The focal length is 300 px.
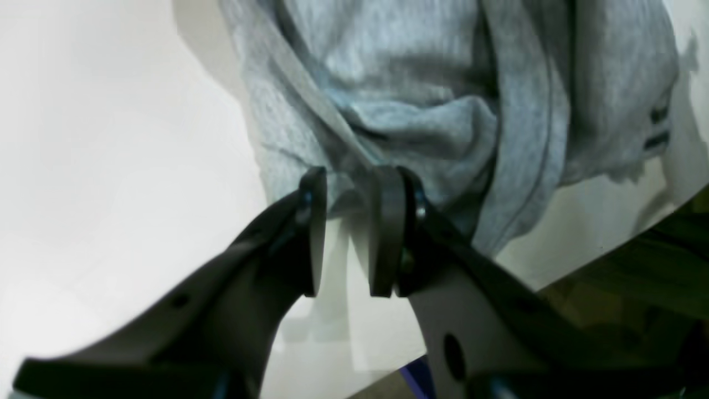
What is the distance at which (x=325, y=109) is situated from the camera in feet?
0.394

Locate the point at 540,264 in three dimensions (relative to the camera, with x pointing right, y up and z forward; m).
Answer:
(0.111, -0.038, 0.184)

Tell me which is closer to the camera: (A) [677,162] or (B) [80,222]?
(B) [80,222]

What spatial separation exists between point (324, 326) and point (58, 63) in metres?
0.168

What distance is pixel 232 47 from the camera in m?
0.142

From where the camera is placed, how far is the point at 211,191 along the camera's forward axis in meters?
0.141

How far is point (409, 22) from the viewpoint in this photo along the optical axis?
134mm

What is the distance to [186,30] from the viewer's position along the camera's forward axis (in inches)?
5.41

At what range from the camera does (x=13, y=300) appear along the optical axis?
12.5cm

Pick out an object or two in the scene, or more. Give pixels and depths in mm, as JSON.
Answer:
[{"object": "shirt", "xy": [420, 93], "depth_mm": 143}]

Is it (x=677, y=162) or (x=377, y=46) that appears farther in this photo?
(x=677, y=162)

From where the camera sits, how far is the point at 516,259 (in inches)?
7.08

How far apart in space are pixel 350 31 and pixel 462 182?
84 millimetres

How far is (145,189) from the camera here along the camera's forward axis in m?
0.135

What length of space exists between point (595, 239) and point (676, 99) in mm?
118

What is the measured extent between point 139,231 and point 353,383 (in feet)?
0.420

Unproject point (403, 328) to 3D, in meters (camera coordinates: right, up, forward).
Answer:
(0.023, -0.068, 0.163)
